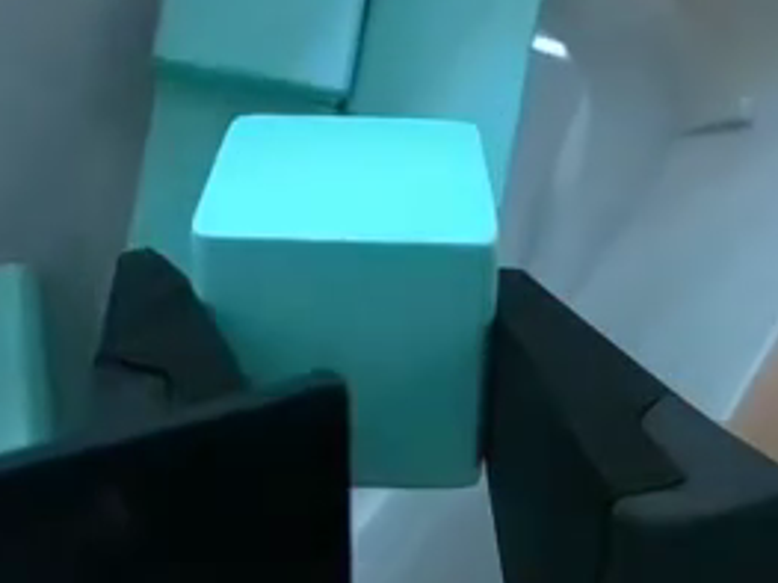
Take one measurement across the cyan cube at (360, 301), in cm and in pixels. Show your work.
Physical size ~ 2.8 cm
Endpoints: (205, 301), (492, 301)
Size in pixels = 492 - 205 = 287 px
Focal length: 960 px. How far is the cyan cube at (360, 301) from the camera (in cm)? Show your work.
Distance from the camera = focal length * physical size / size in pixels = 960 * 2.8 / 287 = 9.4 cm
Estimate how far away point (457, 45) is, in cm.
16.2
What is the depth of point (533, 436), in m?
0.082
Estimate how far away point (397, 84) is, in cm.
16.0
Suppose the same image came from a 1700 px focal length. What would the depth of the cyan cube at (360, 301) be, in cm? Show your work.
Distance from the camera = focal length * physical size / size in pixels = 1700 * 2.8 / 287 = 16.6 cm
